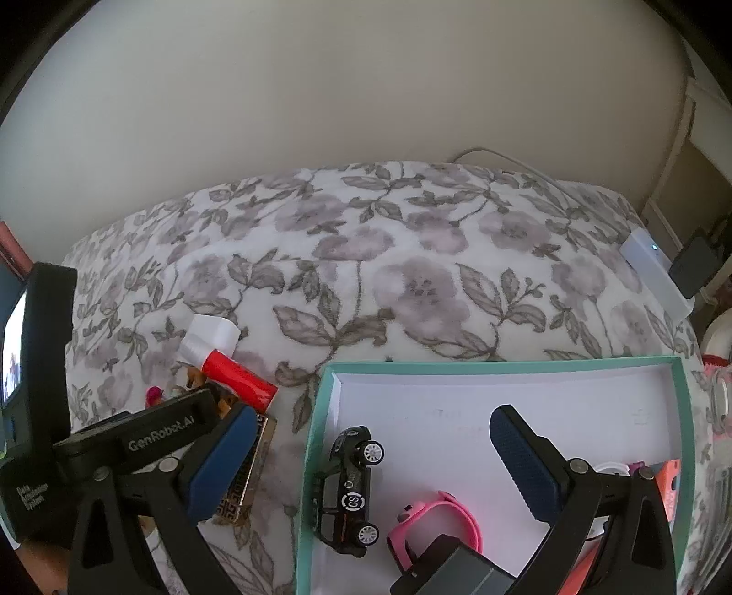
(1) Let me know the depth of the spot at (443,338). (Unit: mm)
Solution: About 196 mm.
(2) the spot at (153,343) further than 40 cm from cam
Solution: No.
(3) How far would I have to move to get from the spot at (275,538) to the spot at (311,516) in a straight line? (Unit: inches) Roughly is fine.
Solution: About 2 in.
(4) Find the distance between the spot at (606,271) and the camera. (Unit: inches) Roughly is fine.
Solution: About 8 in.
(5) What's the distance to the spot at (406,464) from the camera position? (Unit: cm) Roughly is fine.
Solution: About 15 cm.
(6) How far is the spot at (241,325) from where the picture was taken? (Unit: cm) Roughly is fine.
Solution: About 22 cm.
